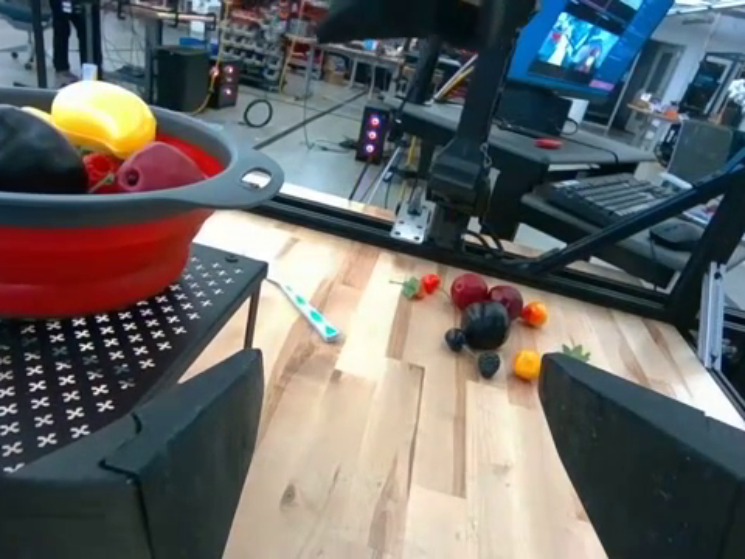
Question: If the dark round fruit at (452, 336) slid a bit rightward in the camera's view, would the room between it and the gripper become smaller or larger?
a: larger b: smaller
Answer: a

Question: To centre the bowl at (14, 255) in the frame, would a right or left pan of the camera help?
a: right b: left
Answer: b

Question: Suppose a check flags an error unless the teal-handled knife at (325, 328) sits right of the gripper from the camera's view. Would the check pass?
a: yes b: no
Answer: b

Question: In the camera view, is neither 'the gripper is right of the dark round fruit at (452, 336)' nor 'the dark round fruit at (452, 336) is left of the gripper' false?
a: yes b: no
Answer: b

